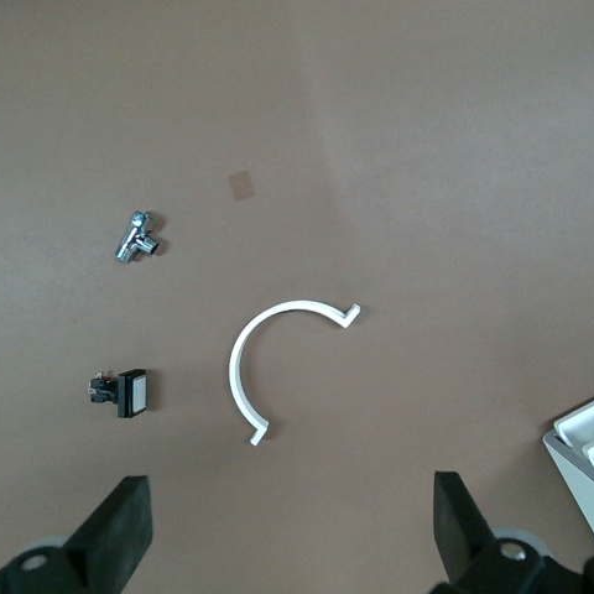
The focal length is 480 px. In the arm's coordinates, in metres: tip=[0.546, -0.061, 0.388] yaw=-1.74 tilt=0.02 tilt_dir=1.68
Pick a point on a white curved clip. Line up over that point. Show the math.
White curved clip: at (340, 318)
Spot straight below the gripper: (321, 324)
Gap right in the picture ≈ 0.023 m
Gap up in the picture ≈ 0.009 m
Picture right, in the arm's axes = (cos(yaw), sin(yaw)) = (cos(-1.74), sin(-1.74)) = (-0.168, -0.986)
Picture up, in the arm's axes = (-sin(yaw), cos(yaw)) = (0.986, -0.168)
Move = gap right · picture right + gap up · picture up = 0.023 · (-0.168, -0.986) + 0.009 · (0.986, -0.168) = (0.005, -0.024) m
Target = tip + move = (0.546, -0.061) + (0.005, -0.024) = (0.551, -0.085) m
Length of the move = √(0.005² + (-0.024)²) = 0.025 m
Already lined up (within 0.02 m)? 0.025 ≥ 0.02, so no
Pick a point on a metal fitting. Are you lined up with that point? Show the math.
Metal fitting: at (137, 240)
Spot straight below the gripper: (321, 324)
Gap right in the picture ≈ -0.203 m
Gap up in the picture ≈ 0.099 m
Picture right, in the arm's axes = (cos(yaw), sin(yaw)) = (cos(-1.74), sin(-1.74)) = (-0.168, -0.986)
Picture up, in the arm's axes = (-sin(yaw), cos(yaw)) = (0.986, -0.168)
Move = gap right · picture right + gap up · picture up = -0.203 · (-0.168, -0.986) + 0.099 · (0.986, -0.168) = (0.132, 0.184) m
Target = tip + move = (0.546, -0.061) + (0.132, 0.184) = (0.678, 0.123) m
Length of the move = √(0.132² + 0.184²) = 0.226 m
Lined up (within 0.02 m)? 0.226 ≥ 0.02, so no
